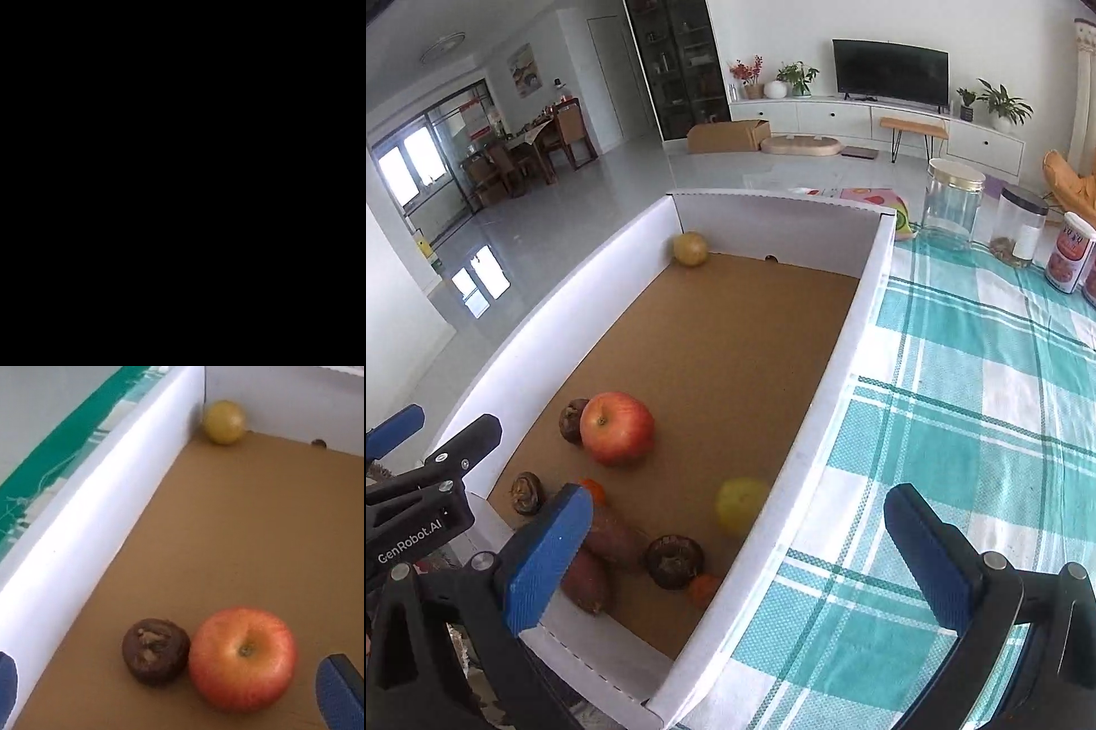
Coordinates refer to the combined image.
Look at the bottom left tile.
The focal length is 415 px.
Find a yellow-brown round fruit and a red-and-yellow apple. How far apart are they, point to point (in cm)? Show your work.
Yellow-brown round fruit: at (224, 423), depth ~ 42.6 cm
Red-and-yellow apple: at (243, 668), depth ~ 22.5 cm
Offset across the image ~ 20.0 cm
Depth offset = 42.6 - 22.5 = 20.1 cm
Total distance = sqrt(offset across the image**2 + depth offset**2) = sqrt(20.0**2 + 20.1**2) = 28.4 cm
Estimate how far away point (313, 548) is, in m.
0.338
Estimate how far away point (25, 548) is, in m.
0.227
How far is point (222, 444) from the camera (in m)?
0.443
